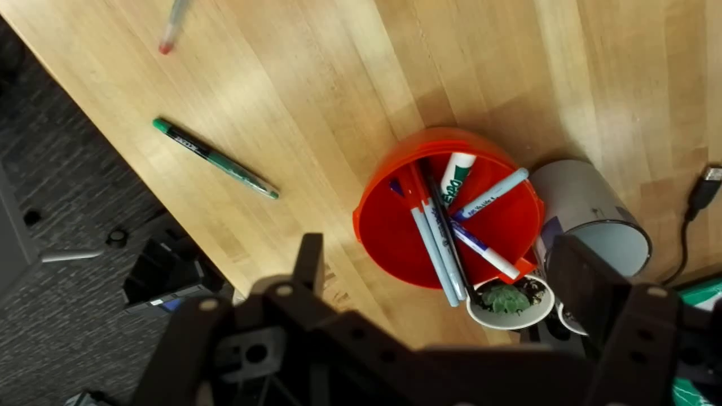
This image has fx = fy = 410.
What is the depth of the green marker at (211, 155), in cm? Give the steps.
Real span ≈ 13.6 cm
Edges: (153, 120), (278, 196)
Span in the image = √((278 - 153)² + (196 - 120)²) = 146 px
Depth = focal length × real span / span in the image = 410 × 13.6 / 146 = 38.2 cm
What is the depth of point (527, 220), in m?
0.328
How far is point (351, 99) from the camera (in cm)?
35.9
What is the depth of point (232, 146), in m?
0.402
